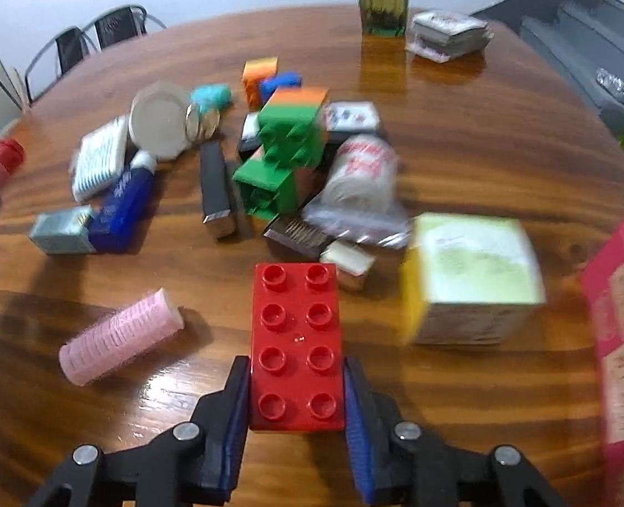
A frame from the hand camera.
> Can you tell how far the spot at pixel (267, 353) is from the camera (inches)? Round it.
4 inches
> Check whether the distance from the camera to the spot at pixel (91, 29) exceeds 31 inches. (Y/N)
Y
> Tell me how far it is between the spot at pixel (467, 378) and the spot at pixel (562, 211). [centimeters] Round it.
15 centimeters
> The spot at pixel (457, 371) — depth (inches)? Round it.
6 inches
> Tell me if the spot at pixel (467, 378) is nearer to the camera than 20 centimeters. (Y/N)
Y
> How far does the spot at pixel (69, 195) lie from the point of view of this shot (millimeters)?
256 millimeters
